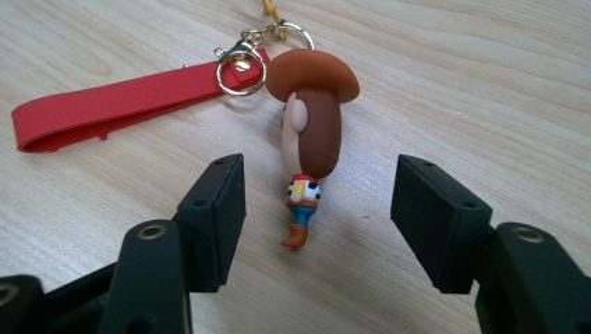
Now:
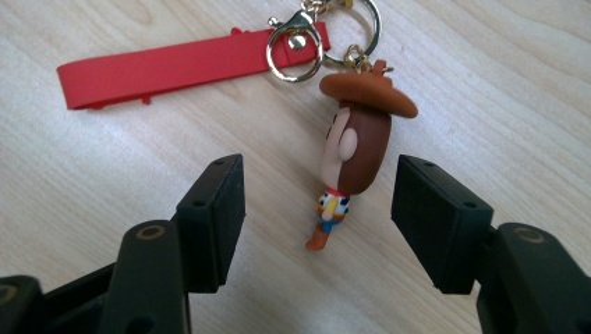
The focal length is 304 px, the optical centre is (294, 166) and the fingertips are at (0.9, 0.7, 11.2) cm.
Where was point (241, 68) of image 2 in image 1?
[196, 92]
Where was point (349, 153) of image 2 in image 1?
[301, 121]
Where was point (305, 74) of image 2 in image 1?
[255, 87]
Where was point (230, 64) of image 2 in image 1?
[185, 90]
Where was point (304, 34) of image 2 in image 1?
[247, 58]
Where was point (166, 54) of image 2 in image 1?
[122, 87]
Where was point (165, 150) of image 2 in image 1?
[120, 180]
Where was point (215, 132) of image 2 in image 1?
[174, 155]
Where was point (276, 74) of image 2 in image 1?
[228, 91]
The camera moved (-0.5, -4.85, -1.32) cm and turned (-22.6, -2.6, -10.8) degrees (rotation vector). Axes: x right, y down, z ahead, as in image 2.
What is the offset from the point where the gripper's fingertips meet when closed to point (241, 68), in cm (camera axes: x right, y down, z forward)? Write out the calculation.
Same point in image 1: (196, 92)
Lens distortion: small
With the camera's turn undone = (196, 92) rotated by (22.6, 2.6, 10.8) degrees = (223, -75)
Disparity in y = -75 - 68 = -143 px
Pixels from centre = -75 - 166 = -241 px
Depth = (focal length * move down - pixels from centre * move ahead) / disparity = (304 * (-4.85) - (-241) * (-1.32)) / (-143) = (-1474.4 - 318.12) / (-143) = -1792.52 / (-143) = 12.5 cm
Right of the camera = (x - centre x) * depth / focal length = (241 - 294) * 12.5 / 304 = -2.2 cm
Down from the camera = (y - centre y) * depth / focal length = (68 - 166) * 12.5 / 304 = -4.0 cm
Offset = (right, down, depth) - fingertips = (-2.2, -4.0, 12.5) - (0.9, 0.7, 11.2) = (-3.1, -4.7, 1.3) cm
Would closing now pinch that exact spot? no
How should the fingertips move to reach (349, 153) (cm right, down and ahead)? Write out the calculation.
Same point in image 1: (301, 121)
Lens distortion: small
With the camera's turn undone = (301, 121) rotated by (22.6, 2.6, 10.8) degrees = (339, -12)
Disparity in y = -12 - 153 = -165 px
Pixels from centre = -12 - 166 = -178 px
Depth = (focal length * move down - pixels from centre * move ahead) / disparity = (304 * (-4.85) - (-178) * (-1.32)) / (-165) = (-1474.4 - 234.96) / (-165) = -1709.36 / (-165) = 10.4 cm
Right of the camera = (x - centre x) * depth / focal length = (349 - 294) * 10.4 / 304 = 1.9 cm
Down from the camera = (y - centre y) * depth / focal length = (153 - 166) * 10.4 / 304 = -0.4 cm
Offset = (right, down, depth) - fingertips = (1.9, -0.4, 10.4) - (0.9, 0.7, 11.2) = (1.0, -1.1, -0.8) cm
Would closing now pinch that exact spot? maybe
